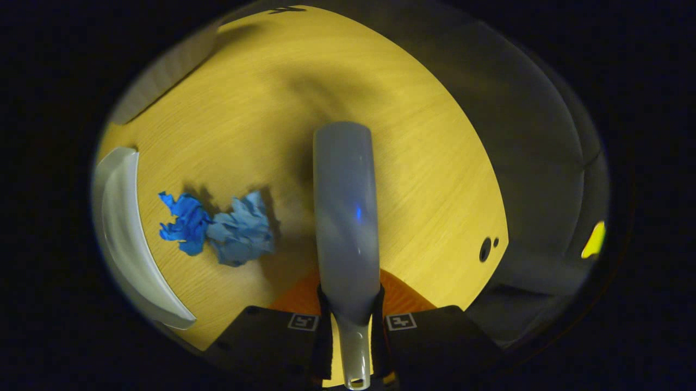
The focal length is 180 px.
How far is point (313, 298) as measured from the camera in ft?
0.27

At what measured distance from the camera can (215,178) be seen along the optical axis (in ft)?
0.34

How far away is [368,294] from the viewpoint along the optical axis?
83 millimetres

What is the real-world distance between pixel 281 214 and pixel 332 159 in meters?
0.07

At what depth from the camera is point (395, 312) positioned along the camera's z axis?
67 millimetres

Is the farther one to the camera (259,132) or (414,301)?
(259,132)

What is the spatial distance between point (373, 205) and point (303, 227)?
6.5cm

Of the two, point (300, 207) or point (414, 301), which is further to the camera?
point (300, 207)

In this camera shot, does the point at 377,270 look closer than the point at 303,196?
Yes

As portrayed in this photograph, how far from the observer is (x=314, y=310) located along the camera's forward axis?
7.0cm

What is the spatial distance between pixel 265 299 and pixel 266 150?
5.49 inches

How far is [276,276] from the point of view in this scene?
0.389 feet

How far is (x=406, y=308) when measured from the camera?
0.230 feet

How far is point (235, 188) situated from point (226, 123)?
65 mm

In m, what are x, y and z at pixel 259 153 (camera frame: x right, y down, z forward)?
(-0.068, -0.039, 0.115)

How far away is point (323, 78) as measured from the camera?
5.13 inches

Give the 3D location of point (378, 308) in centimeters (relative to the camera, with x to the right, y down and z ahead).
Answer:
(1.5, 6.4, 7.3)

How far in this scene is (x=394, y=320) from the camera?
5.7 centimetres

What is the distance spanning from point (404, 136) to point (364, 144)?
10.5cm

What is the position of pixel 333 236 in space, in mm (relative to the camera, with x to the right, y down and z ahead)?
(-8, 20, 82)

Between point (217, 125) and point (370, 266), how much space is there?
162mm
